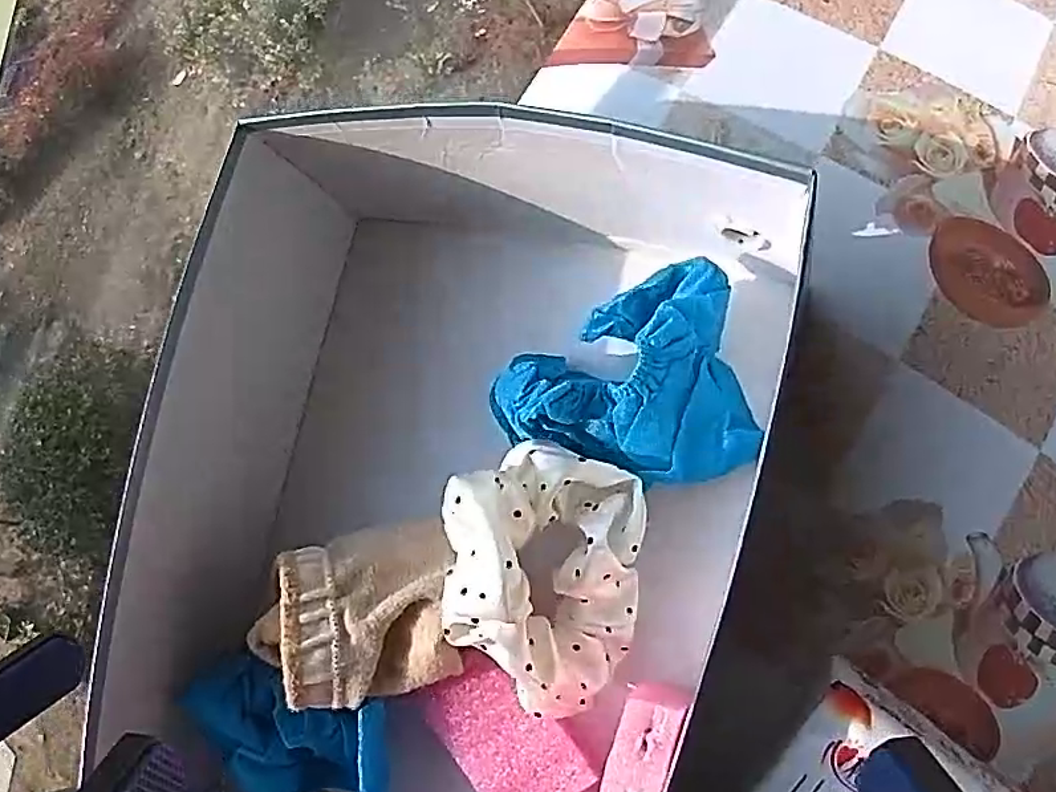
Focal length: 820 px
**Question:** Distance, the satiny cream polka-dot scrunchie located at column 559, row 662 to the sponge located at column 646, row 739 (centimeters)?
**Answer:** 4.1 cm.

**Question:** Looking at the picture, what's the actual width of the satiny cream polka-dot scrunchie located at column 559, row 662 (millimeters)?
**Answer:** 68 mm.

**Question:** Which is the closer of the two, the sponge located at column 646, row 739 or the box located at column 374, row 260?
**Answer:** The sponge.

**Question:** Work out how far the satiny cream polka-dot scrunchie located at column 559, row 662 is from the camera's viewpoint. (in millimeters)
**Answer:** 281 mm.

